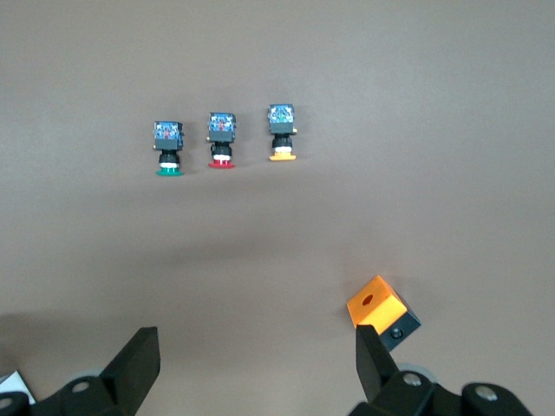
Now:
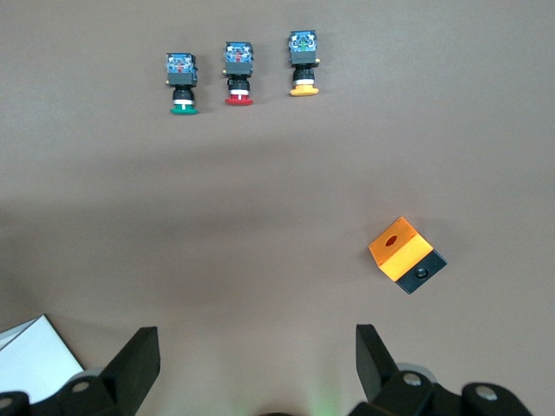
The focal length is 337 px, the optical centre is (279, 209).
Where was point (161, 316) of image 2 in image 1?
hidden
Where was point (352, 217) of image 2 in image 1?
[330, 275]
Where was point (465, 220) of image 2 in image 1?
[440, 279]
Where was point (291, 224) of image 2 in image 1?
[271, 281]
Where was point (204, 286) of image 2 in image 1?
[183, 342]
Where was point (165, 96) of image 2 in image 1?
[151, 159]
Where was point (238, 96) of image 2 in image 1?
[221, 161]
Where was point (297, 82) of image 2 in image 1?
[276, 150]
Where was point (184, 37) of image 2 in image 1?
[172, 106]
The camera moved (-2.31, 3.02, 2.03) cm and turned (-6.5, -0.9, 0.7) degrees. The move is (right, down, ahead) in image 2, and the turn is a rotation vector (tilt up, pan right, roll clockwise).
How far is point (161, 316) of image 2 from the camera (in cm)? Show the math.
Match in image 1: hidden, so can't triangulate
Depth by eye ≈ 59.6 cm
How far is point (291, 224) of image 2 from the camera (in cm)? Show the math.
Match in image 1: (271, 281)
Lens distortion: small
Corrected for the turn = (271, 281) rotated by (6.5, 0.9, -0.7) degrees = (277, 242)
Parallax in y = 242 − 224 = 18 px
Pixels from centre = 242 − 209 = 33 px
Depth = (focal length × move down − pixels from centre × move ahead) / parallax = (337 × 3.02 − 33 × 2.03) / 18 = (1017.74 − 66.99) / 18 = 950.75 / 18 = 52.8 cm
